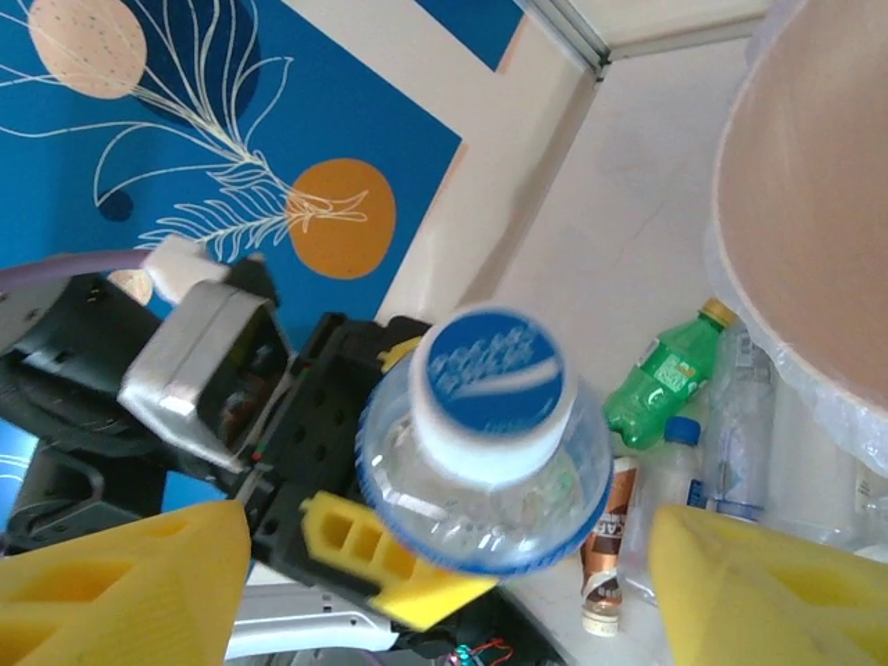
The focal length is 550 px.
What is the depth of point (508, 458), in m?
0.115
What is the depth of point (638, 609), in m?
0.497
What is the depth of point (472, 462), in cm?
11.7
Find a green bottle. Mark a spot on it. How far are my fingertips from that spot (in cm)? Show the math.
Where the fingertips would meet: at (449, 528), depth ≈ 9.4 cm
Green bottle: at (676, 364), depth ≈ 49.7 cm
Ahead = object depth − fingertip depth = 49.7 − 9.4 = 40.3 cm
Right of the fingertips ≈ 21.3 cm
Down from the fingertips ≈ -0.5 cm
Straight-line distance = √(ahead² + right² + down²) = √(40.3² + 21.3² + (-0.5)²) = 45.6 cm
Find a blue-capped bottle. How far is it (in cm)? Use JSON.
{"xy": [448, 493], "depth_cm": 12.0}
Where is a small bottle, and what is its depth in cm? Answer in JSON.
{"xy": [741, 389], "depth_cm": 46.0}
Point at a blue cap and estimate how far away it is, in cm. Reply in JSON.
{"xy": [683, 429], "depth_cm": 49.0}
